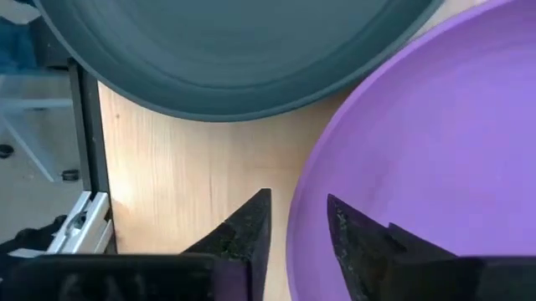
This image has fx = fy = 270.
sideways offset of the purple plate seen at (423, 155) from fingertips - Right: 0.05 m
